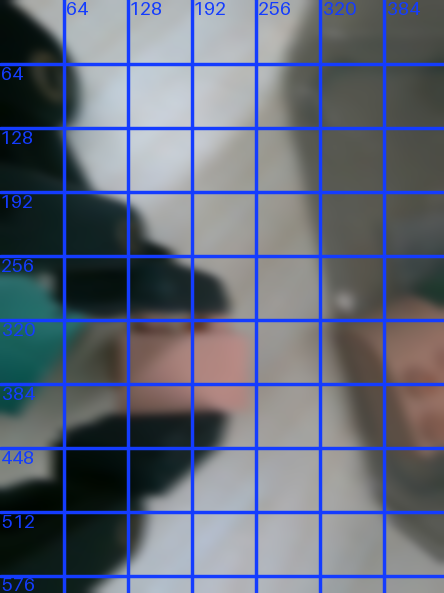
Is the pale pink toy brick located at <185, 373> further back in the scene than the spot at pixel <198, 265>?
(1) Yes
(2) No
(2) No
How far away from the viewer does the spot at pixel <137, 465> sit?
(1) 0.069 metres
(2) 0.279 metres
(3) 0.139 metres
(1) 0.069 metres
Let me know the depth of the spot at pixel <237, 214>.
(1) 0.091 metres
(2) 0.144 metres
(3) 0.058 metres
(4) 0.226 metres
(2) 0.144 metres
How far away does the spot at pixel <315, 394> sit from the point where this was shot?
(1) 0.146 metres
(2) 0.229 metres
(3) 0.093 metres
(1) 0.146 metres
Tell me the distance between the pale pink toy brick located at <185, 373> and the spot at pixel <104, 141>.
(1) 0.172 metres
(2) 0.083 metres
(2) 0.083 metres
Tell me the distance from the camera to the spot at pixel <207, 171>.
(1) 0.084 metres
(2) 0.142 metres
(2) 0.142 metres
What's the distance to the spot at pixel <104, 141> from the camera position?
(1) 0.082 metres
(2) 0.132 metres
(2) 0.132 metres
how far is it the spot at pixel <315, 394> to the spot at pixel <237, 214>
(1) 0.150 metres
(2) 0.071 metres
(2) 0.071 metres
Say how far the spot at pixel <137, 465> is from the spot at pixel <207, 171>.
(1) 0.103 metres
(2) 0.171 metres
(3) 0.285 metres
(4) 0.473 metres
(1) 0.103 metres
